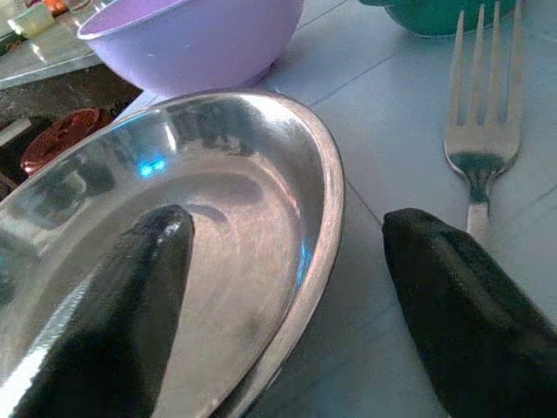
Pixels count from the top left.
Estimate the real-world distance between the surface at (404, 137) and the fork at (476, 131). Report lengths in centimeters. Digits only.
2.4

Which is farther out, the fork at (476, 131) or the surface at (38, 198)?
surface at (38, 198)

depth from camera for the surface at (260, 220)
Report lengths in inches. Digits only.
5.4

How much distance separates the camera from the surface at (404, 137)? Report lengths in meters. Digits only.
0.135

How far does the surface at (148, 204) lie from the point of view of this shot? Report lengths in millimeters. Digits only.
180

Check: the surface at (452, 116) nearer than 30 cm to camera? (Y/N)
Y

